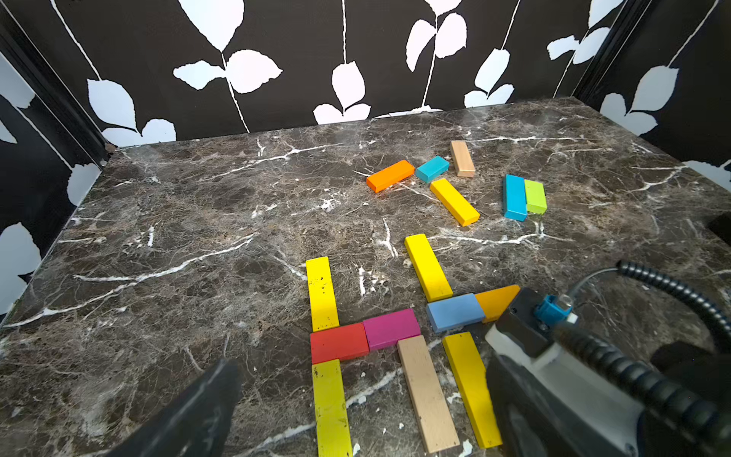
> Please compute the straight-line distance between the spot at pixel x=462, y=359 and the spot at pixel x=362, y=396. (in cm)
10.8 cm
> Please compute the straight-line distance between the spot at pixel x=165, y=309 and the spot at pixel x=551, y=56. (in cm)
93.0 cm
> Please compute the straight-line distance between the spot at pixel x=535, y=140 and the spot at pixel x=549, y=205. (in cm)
19.9 cm
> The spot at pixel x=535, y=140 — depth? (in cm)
55.7 cm
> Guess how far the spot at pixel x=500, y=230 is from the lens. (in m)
0.396 m
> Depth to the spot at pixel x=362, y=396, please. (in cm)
25.5 cm
